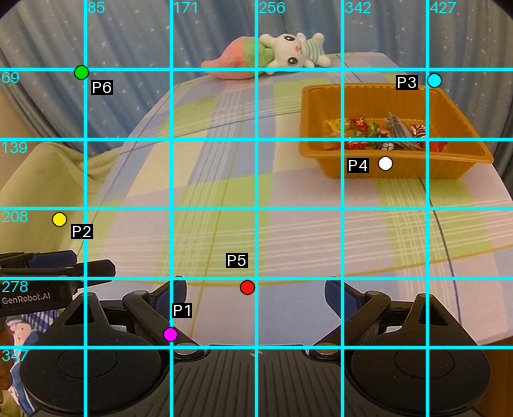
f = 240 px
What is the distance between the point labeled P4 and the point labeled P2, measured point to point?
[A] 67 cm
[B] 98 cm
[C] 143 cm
C
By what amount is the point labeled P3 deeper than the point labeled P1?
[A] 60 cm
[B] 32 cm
A
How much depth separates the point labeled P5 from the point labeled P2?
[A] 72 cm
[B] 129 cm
A
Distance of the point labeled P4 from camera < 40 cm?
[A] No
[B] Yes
B
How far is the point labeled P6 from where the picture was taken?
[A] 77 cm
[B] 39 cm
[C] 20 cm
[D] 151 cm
A
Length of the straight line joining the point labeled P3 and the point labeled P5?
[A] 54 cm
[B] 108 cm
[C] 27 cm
B
